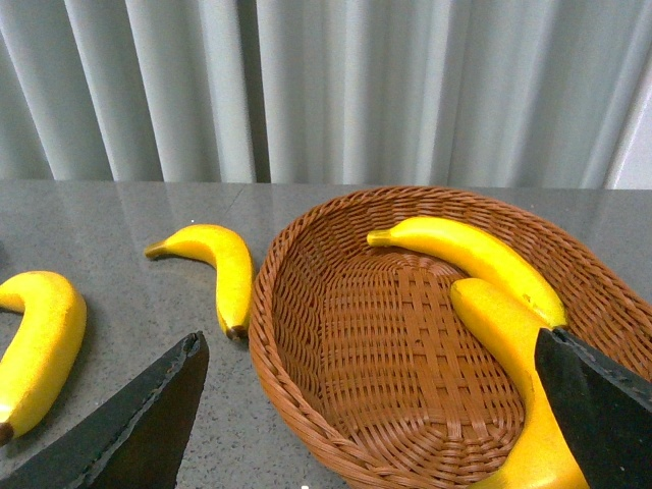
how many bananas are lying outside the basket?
two bananas
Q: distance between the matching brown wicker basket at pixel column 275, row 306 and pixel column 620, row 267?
Approx. 37.3 cm
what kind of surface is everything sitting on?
it's all on a flat, speckled grey surface.
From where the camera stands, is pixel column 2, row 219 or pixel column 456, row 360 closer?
Pixel column 456, row 360
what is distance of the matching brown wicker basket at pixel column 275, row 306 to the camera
Approx. 27.8 cm
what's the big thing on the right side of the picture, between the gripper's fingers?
it's a round brown wicker basket.
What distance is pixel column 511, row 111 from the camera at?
Approx. 58.9 cm
